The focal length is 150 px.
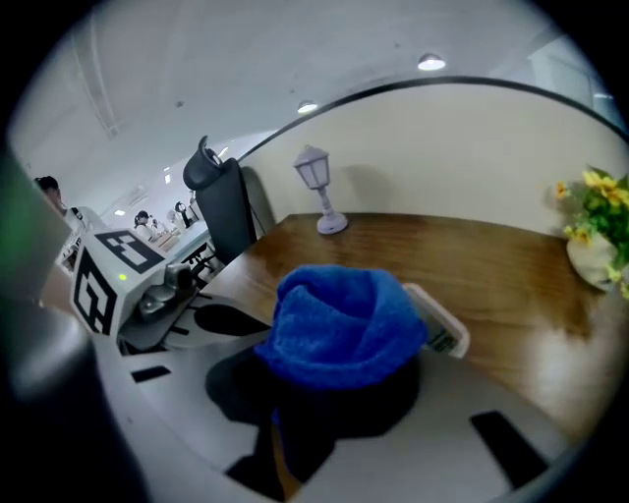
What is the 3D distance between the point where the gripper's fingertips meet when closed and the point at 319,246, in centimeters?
22.0

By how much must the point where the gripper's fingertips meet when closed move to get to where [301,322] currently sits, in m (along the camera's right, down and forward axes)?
(0.000, -0.021, -0.040)

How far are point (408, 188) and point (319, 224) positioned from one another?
8.48 inches

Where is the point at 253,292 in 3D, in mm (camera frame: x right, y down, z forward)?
(-121, 74, 269)

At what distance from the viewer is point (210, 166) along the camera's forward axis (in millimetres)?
446

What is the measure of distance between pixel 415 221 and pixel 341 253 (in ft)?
0.573

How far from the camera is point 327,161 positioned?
259 millimetres

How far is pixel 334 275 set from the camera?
85 mm

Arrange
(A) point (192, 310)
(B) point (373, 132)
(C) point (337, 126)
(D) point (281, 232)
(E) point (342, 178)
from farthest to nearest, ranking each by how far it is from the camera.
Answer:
(D) point (281, 232)
(E) point (342, 178)
(C) point (337, 126)
(B) point (373, 132)
(A) point (192, 310)

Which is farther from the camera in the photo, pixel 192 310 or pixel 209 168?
pixel 209 168

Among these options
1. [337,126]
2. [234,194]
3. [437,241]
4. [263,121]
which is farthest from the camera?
[263,121]

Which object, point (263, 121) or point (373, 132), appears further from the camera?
point (263, 121)

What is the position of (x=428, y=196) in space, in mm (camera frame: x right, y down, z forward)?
(232, -119, 254)

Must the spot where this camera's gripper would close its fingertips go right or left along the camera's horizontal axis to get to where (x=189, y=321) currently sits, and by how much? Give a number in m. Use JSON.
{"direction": "left", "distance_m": 0.098}

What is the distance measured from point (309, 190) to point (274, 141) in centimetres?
18.8

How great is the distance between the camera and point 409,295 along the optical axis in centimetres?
13.9

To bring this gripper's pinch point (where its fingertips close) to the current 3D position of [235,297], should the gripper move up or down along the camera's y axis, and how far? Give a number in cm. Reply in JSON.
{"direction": "down", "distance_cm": 3.4}

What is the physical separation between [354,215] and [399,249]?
0.174 m

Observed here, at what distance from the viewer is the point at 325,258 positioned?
0.276 metres

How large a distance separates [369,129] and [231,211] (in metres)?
0.552

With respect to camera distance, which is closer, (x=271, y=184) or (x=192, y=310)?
(x=192, y=310)

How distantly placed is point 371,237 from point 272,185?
41.3 centimetres

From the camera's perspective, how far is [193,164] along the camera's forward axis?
1.575ft

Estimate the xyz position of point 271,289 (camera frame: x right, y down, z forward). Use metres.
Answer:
(-0.080, 0.064, 0.259)

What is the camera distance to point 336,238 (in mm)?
318

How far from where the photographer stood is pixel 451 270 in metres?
0.165

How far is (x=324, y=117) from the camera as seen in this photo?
267 mm
